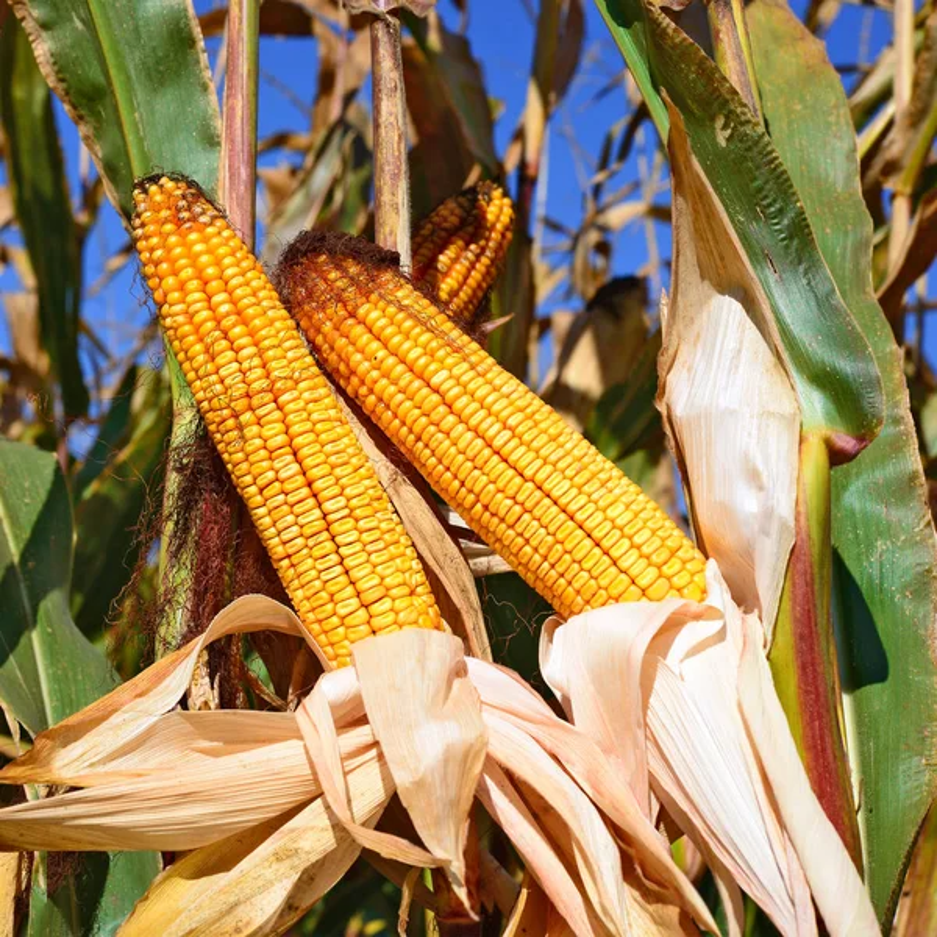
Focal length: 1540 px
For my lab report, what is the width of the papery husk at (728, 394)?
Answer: That'd be about 49 millimeters.
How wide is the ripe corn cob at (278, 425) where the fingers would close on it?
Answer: Around 48 millimeters, I'd say.
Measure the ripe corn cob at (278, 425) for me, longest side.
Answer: Looks like 193 millimeters.
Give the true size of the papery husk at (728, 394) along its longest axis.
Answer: Estimated 198 millimeters.
